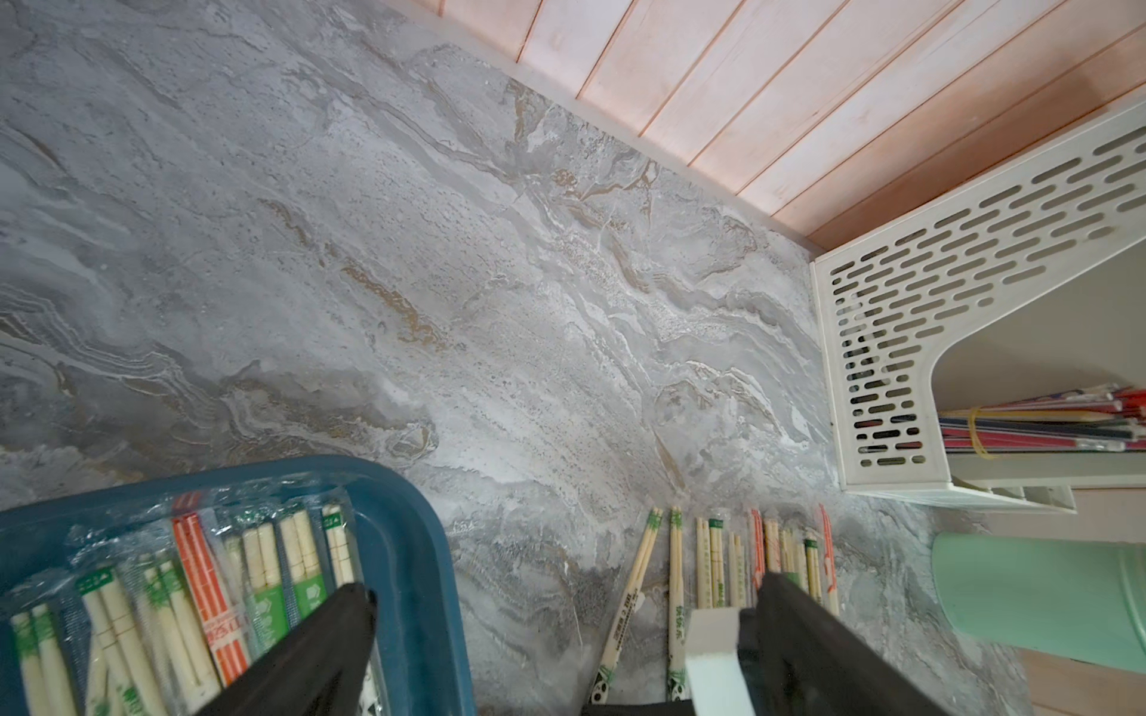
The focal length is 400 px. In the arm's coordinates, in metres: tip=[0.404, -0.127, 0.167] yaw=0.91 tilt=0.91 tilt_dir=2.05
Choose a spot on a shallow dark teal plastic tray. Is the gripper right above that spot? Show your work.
Shallow dark teal plastic tray: pixel (403, 550)
Spot straight below the gripper: (445, 553)
Offset right in the image ≈ -0.016 m
Offset up in the image ≈ 0.000 m
Image right, in the arm's axes = (cos(yaw), sin(yaw)) = (cos(0.91), sin(0.91)) = (0.614, 0.790)
Image up, in the arm's axes = (-sin(yaw), cos(yaw)) = (-0.790, 0.614)
Move = offset right × image right + offset up × image up = -0.016 × (0.614, 0.790) + 0.000 × (-0.790, 0.614) = (-0.010, -0.013) m
Goal = tip + move = (0.404, -0.127) + (-0.010, -0.013) = (0.394, -0.140) m
Distance to move = √((-0.010)² + (-0.013)²) = 0.016 m
Lined up (within 0.02 m)? 0.016 < 0.02, so yes
